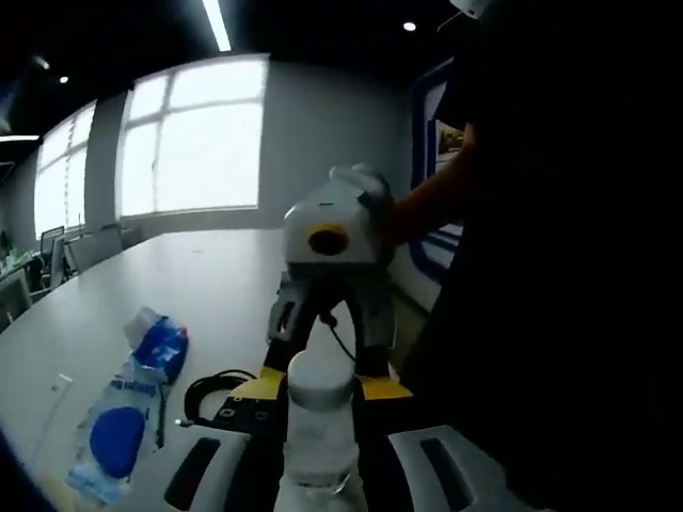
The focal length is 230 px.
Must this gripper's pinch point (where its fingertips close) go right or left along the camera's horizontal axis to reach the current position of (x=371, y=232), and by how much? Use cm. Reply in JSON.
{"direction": "right", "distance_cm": 2.8}

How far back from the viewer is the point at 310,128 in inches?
70.48

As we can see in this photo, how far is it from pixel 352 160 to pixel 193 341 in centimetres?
200.6

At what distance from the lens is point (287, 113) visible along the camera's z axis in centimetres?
171.5

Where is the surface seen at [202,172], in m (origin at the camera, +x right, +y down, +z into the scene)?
(-1.292, -0.996, 1.860)

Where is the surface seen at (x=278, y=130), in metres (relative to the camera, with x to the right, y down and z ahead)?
(-0.487, -1.300, 1.767)

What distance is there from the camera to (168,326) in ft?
1.07

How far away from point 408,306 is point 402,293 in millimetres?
205

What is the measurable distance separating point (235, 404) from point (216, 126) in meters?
2.47

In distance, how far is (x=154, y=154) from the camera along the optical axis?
5.533 feet

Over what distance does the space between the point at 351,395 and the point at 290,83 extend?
2425mm

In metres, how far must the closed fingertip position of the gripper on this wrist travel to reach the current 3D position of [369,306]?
0.06

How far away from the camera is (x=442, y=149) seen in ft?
4.87

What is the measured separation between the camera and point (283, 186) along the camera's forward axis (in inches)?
76.97

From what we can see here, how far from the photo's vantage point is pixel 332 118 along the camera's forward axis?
5.822 feet

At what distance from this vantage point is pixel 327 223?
0.14m

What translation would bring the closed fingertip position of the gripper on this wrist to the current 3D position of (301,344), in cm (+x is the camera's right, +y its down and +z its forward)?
(-2.0, 0.5, 4.1)

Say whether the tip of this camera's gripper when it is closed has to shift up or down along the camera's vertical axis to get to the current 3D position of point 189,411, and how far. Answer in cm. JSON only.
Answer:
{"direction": "down", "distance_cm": 13.5}

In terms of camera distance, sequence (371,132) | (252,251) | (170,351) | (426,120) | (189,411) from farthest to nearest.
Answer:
(371,132), (426,120), (252,251), (170,351), (189,411)

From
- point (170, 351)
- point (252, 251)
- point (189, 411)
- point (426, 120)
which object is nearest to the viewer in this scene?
point (189, 411)

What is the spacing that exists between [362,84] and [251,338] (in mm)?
2390

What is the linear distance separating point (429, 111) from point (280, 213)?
1709 millimetres

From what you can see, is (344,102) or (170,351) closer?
(170,351)

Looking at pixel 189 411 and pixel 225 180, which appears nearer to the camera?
pixel 189 411

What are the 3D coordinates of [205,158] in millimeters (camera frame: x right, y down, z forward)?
(-1253, -1129, 1813)

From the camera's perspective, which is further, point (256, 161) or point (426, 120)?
point (256, 161)

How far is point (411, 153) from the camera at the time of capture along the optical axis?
1.85 meters
